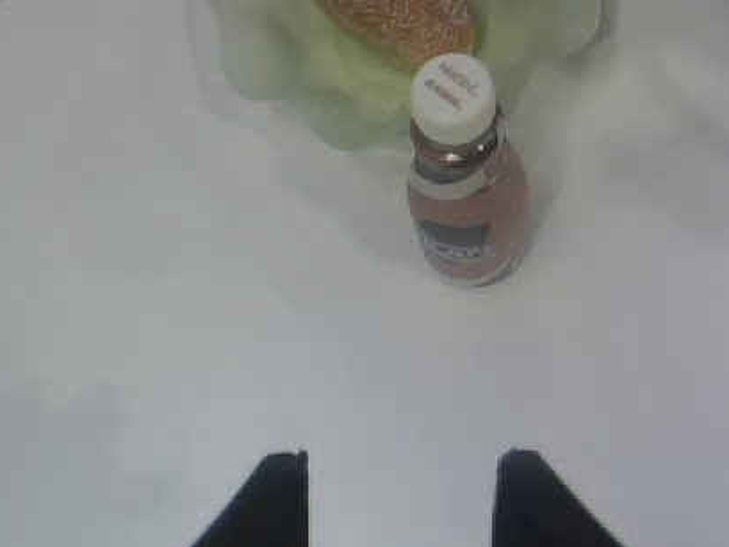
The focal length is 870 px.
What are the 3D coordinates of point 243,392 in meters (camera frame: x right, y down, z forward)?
(-0.066, 0.065, 0.477)

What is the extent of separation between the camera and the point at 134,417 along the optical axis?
0.48 meters

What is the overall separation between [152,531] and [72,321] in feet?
0.43

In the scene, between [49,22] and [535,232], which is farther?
[49,22]

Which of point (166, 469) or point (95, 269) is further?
point (95, 269)

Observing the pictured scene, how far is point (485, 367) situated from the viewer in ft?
1.50

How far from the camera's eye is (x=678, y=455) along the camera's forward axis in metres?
0.42

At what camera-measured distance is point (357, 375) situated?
0.47 m

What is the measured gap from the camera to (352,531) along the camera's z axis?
0.44 metres

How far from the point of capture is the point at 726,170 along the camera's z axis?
46.6 cm

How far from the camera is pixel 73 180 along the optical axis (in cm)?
54.1

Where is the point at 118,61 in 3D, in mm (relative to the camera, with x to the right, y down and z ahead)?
(-155, -134, 563)

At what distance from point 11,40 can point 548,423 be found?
0.42 m

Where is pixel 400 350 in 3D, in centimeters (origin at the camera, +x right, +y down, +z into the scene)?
(1.9, 4.1, 46.8)

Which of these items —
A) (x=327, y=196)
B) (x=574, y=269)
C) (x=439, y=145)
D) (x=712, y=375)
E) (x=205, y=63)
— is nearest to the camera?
(x=439, y=145)

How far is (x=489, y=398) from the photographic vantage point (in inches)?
17.74

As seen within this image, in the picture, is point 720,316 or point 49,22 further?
point 49,22

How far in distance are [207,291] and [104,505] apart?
0.13 meters

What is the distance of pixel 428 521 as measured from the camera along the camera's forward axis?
0.44 metres

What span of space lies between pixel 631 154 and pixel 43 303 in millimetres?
345

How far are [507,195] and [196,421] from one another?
0.21m

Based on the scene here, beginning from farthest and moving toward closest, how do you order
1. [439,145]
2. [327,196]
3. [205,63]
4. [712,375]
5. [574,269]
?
1. [205,63]
2. [327,196]
3. [574,269]
4. [712,375]
5. [439,145]

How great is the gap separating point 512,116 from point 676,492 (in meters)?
0.22
